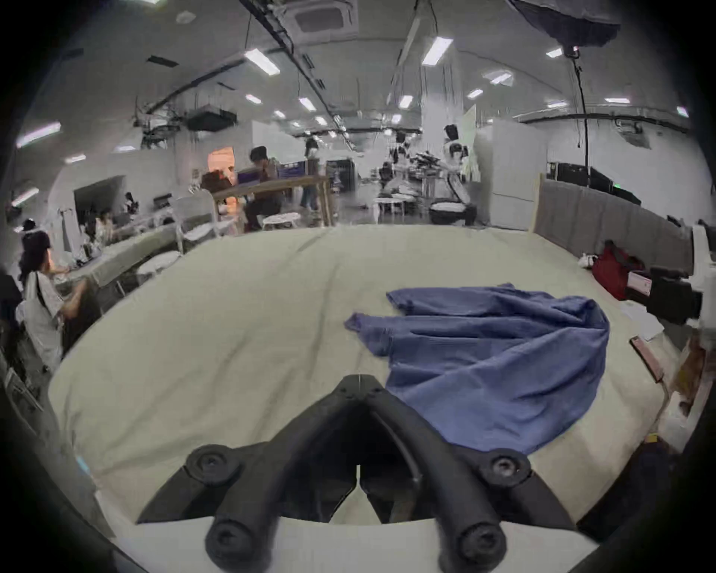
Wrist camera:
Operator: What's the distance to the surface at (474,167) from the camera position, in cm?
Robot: 288 cm.
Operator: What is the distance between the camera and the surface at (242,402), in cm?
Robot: 23 cm.
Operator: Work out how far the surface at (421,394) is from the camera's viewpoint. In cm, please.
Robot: 24 cm.
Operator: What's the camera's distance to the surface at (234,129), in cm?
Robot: 460 cm.
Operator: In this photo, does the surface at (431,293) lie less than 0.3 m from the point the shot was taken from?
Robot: No.
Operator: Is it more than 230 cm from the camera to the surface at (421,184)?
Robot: Yes.
